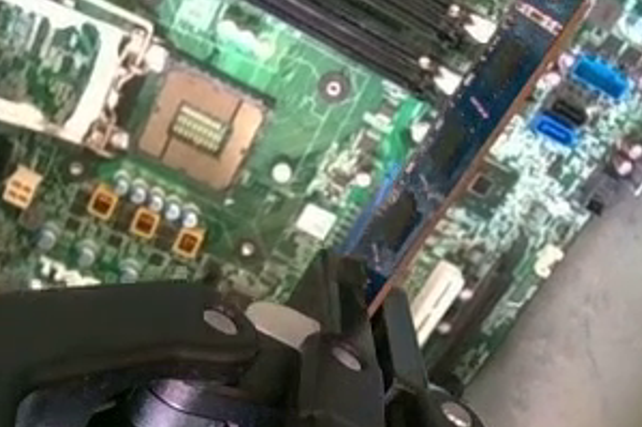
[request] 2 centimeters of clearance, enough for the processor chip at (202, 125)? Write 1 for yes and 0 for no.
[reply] 0
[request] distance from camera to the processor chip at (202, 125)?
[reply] Approximately 32.8 centimeters
